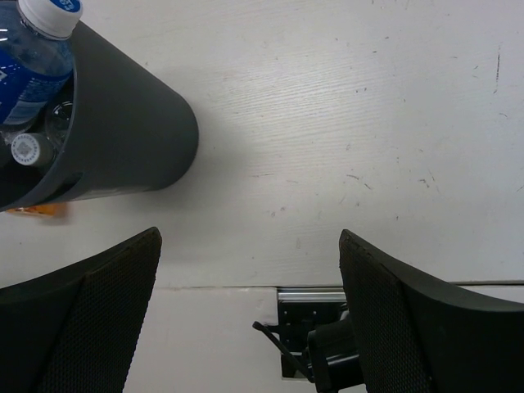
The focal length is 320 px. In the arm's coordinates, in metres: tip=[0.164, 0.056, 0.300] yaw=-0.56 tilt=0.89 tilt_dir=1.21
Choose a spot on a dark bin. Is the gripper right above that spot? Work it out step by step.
Dark bin: at (132, 142)
Going straight down, the gripper lands at: (310, 209)
Offset right in the image ≈ -0.155 m
Offset up in the image ≈ 0.069 m
Image right, in the arm's axes = (cos(yaw), sin(yaw)) = (cos(-0.56), sin(-0.56)) = (0.847, -0.531)
Image up, in the arm's axes = (-sin(yaw), cos(yaw)) = (0.531, 0.847)
Move = offset right × image right + offset up × image up = -0.155 × (0.847, -0.531) + 0.069 × (0.531, 0.847) = (-0.095, 0.141) m
New position = tip + move = (0.164, 0.056) + (-0.095, 0.141) = (0.069, 0.197) m
Distance to move = √((-0.095)² + 0.141²) = 0.170 m
Lined up (within 0.02 m)? 0.170 ≥ 0.02, so no
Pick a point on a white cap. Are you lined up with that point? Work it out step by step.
White cap: at (53, 16)
Going straight down, the gripper lands at: (310, 209)
Offset right in the image ≈ -0.143 m
Offset up in the image ≈ 0.136 m
Image right, in the arm's axes = (cos(yaw), sin(yaw)) = (cos(-0.56), sin(-0.56)) = (0.847, -0.531)
Image up, in the arm's axes = (-sin(yaw), cos(yaw)) = (0.531, 0.847)
Move = offset right × image right + offset up × image up = -0.143 × (0.847, -0.531) + 0.136 × (0.531, 0.847) = (-0.049, 0.191) m
New position = tip + move = (0.164, 0.056) + (-0.049, 0.191) = (0.115, 0.247) m
Distance to move = √((-0.049)² + 0.191²) = 0.197 m
Lined up (within 0.02 m)? 0.197 ≥ 0.02, so no
